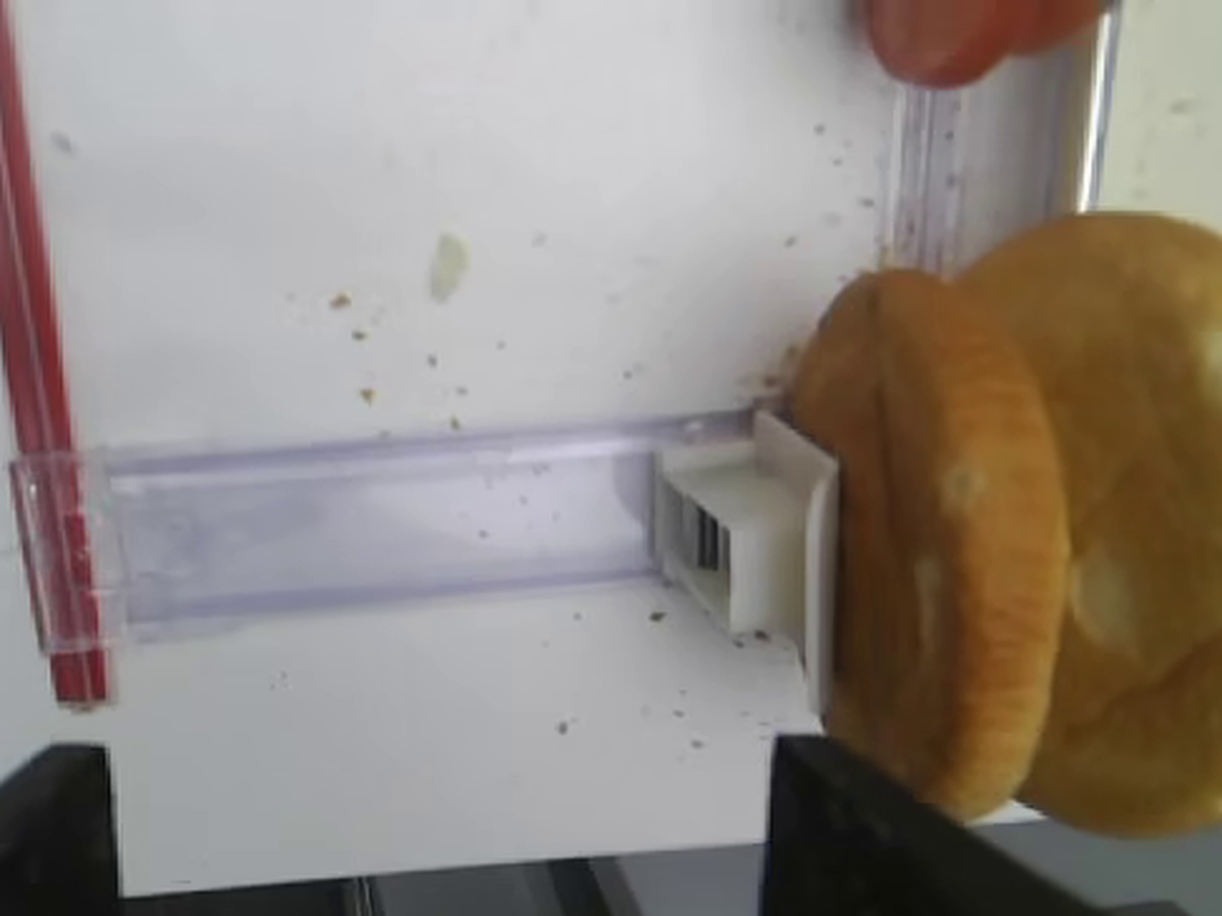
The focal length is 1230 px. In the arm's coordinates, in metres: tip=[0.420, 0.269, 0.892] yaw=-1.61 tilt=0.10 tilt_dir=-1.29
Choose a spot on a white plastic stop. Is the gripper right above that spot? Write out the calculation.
White plastic stop: pixel (749, 538)
Spot straight below the gripper: (368, 473)
Error right in the picture ~ 0.060 m
Error up in the picture ~ 0.000 m
Picture right, in the arm's axes = (cos(yaw), sin(yaw)) = (cos(-1.61), sin(-1.61)) = (-0.039, -0.999)
Picture up, in the arm's axes = (-sin(yaw), cos(yaw)) = (0.999, -0.039)
Move = error right * picture right + error up * picture up = 0.060 * (-0.039, -0.999) + 0.000 * (0.999, -0.039) = (-0.002, -0.060) m
New position = tip + move = (0.420, 0.269) + (-0.002, -0.060) = (0.418, 0.209) m
Length of the move = sqrt((-0.002)**2 + (-0.060)**2) = 0.060 m
Lined up (within 0.02 m)? 0.060 >= 0.02, so no
